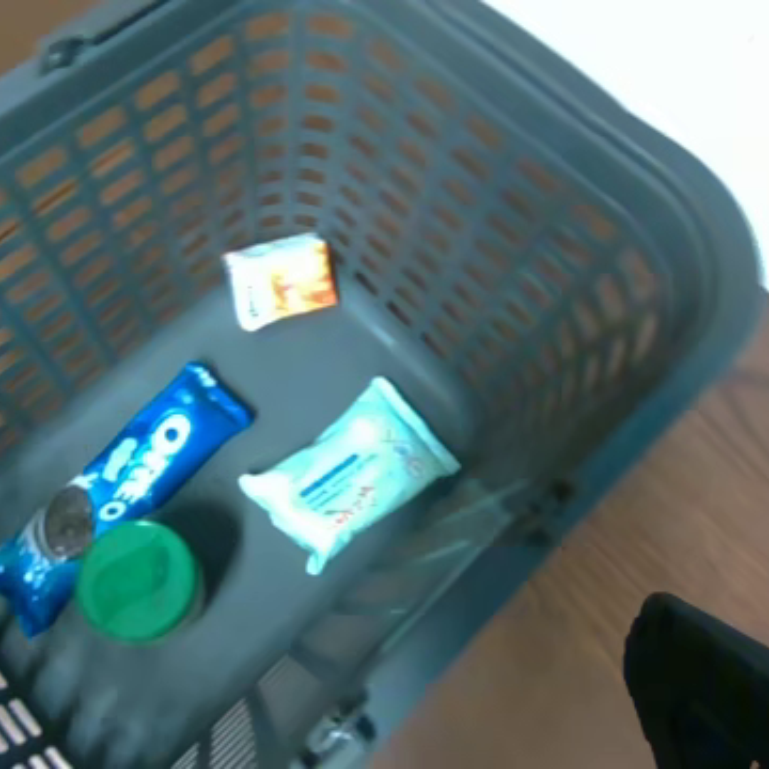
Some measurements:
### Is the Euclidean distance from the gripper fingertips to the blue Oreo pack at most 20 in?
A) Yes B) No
A

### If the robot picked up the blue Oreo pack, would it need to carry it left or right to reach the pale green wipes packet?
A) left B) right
B

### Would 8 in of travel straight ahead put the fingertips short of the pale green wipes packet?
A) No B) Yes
B

